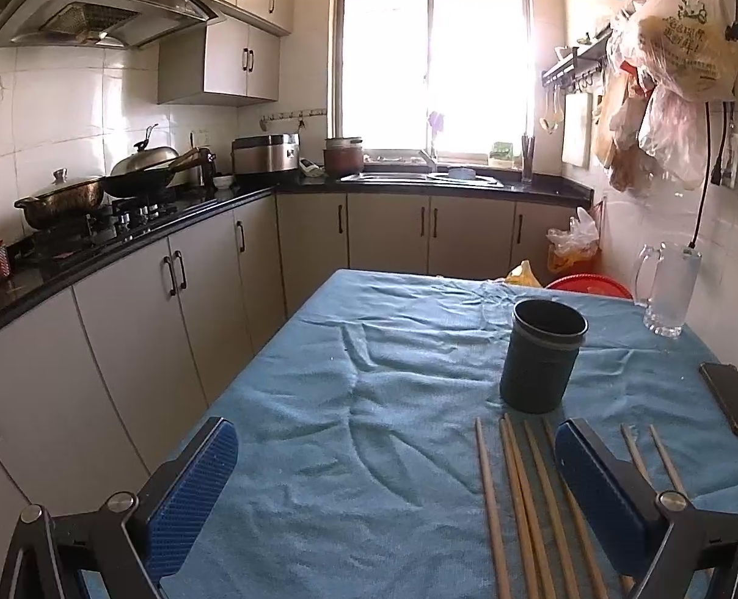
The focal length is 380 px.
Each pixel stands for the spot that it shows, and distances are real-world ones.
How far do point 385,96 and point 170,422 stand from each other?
2.006 m

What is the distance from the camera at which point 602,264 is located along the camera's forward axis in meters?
1.245

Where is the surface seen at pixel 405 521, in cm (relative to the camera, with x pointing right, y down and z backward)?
(2.5, 17.1, -25.3)

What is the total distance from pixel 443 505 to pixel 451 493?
0.050 feet

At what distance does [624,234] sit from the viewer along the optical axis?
40.95 inches

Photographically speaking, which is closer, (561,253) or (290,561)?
(290,561)

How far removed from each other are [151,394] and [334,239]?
3.485 feet

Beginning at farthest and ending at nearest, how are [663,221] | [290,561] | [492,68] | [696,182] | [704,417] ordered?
[492,68]
[663,221]
[696,182]
[704,417]
[290,561]

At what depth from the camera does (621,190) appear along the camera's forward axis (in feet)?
3.294

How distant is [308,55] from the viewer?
188.7 centimetres

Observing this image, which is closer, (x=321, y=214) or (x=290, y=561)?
(x=290, y=561)

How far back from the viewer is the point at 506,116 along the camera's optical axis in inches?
73.95

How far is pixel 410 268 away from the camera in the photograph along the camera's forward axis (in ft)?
5.607

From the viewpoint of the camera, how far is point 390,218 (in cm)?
163.2

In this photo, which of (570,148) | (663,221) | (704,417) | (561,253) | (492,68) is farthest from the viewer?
(492,68)

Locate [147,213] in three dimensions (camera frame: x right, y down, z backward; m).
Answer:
(-0.784, -0.306, -1.137)

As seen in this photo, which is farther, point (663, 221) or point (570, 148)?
point (570, 148)

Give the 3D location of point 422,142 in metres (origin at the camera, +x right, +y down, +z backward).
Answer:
(0.303, -0.931, -2.074)

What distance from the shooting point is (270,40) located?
1771 millimetres

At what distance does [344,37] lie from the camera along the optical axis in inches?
74.90

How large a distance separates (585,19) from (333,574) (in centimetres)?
207.1

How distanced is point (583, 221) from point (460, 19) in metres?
1.466

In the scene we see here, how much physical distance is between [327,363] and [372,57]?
212.3 cm
